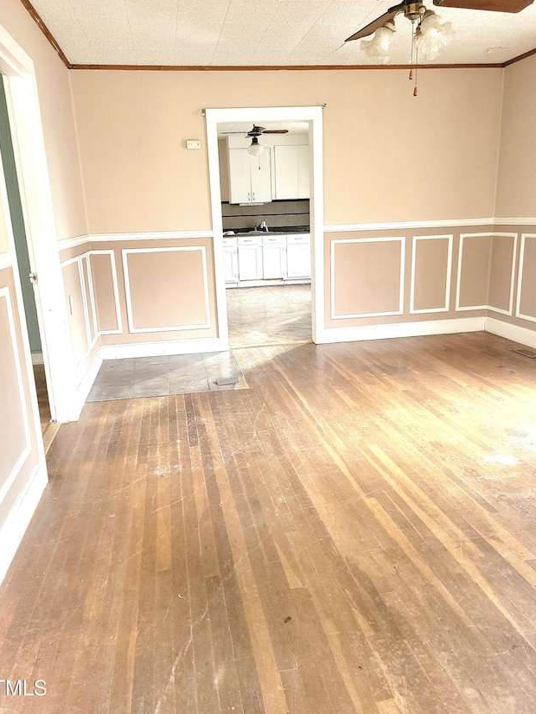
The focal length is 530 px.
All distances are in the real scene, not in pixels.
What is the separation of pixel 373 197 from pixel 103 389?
3.19m

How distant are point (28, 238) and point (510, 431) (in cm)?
326

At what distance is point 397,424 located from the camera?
11.2 ft

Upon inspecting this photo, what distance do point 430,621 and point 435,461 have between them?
1227mm

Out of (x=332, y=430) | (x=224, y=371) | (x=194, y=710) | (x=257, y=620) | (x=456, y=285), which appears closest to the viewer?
(x=194, y=710)

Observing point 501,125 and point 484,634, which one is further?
point 501,125

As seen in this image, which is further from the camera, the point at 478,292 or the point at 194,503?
the point at 478,292

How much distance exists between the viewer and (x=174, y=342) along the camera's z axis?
5.28 meters

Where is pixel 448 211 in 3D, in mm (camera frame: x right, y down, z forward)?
(1862, -1505, 5422)

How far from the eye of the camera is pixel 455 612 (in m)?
1.82

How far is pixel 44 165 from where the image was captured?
132 inches

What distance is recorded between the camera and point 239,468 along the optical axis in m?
2.89

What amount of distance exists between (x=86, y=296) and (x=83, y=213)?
0.78 m

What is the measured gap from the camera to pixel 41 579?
205 cm

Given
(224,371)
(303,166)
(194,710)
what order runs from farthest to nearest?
1. (303,166)
2. (224,371)
3. (194,710)

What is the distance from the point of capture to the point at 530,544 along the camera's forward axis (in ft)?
7.13

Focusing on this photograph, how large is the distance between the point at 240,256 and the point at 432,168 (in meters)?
4.76

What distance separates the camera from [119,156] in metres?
4.81

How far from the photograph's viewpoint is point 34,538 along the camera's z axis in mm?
2327

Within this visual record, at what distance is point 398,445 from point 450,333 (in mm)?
2968

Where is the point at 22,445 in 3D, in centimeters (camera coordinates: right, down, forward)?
(-117, 42, 252)

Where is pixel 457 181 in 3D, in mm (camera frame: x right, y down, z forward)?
(1939, -1789, 5361)

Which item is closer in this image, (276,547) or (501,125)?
(276,547)
